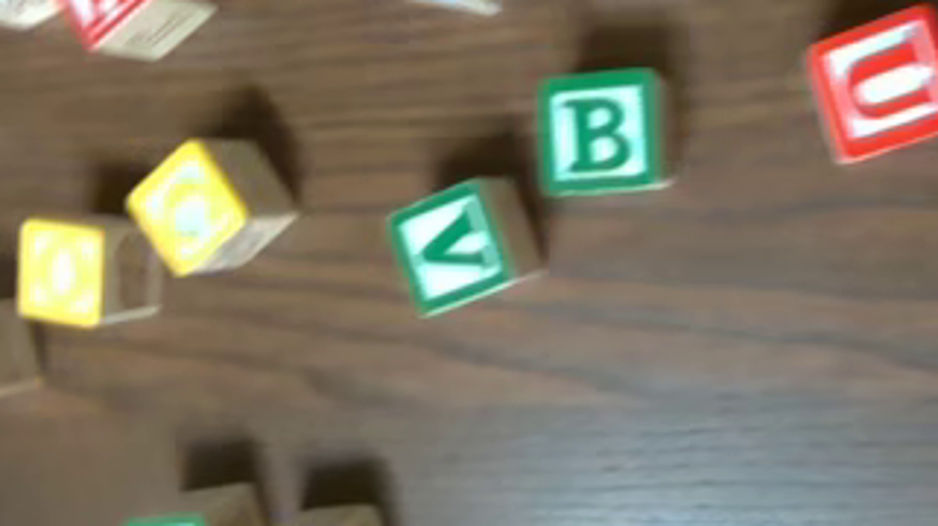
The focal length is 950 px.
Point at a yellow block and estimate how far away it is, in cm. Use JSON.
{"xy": [191, 214], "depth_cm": 27.5}
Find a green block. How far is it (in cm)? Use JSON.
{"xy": [600, 109], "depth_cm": 24.2}
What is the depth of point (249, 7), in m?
0.296
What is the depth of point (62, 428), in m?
0.331
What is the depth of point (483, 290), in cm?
25.6
